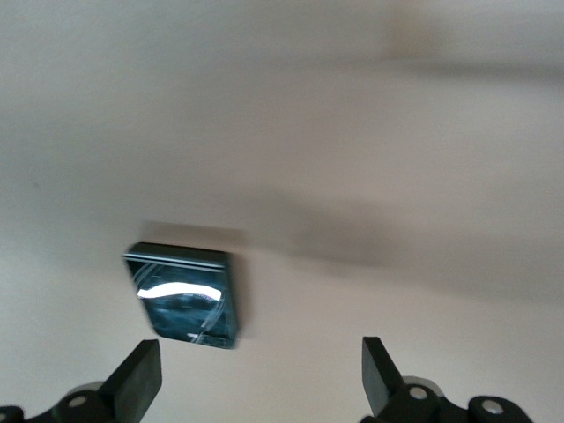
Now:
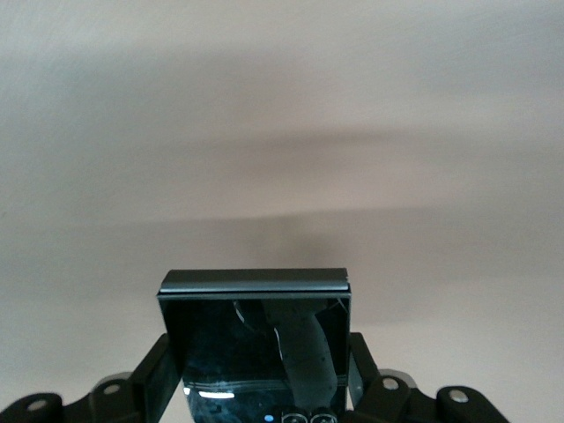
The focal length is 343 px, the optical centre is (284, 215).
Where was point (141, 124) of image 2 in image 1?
[151, 137]
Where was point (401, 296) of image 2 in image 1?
[362, 325]
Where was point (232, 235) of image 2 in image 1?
[219, 242]
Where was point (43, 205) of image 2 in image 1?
[67, 184]
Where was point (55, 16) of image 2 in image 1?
[88, 36]
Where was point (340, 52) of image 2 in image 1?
[332, 110]
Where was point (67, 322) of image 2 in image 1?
[79, 278]
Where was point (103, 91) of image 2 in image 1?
[122, 104]
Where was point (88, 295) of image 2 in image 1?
[97, 261]
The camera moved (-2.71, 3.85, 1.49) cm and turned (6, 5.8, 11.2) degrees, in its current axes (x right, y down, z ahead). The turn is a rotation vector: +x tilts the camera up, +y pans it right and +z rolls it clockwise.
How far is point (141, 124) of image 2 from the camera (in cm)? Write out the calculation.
Same point in image 1: (151, 137)
Lens distortion: small
Corrected for the turn = (151, 137) rotated by (-6, -5.8, -11.2) degrees = (102, 202)
Shift in y = 202 − 124 = 78 px
Pixels from centre = 202 − 215 = -13 px
Depth = (focal length × move down − pixels from centre × move ahead) / shift = (343 × 3.85 − (-13) × 1.49) / 78 = (1320.55 − (-19.37)) / 78 = 1339.92 / 78 = 17.2 cm
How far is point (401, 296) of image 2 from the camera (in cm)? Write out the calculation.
Same point in image 1: (362, 325)
Lens distortion: small
Corrected for the turn = (362, 325) rotated by (-6, -5.8, -11.2) degrees = (352, 349)
Shift in y = 349 − 296 = 53 px
Pixels from centre = 349 − 215 = 134 px
Depth = (focal length × move down − pixels from centre × move ahead) / shift = (343 × 3.85 − 134 × 1.49) / 53 = (1320.55 − 199.66) / 53 = 1120.89 / 53 = 21.1 cm
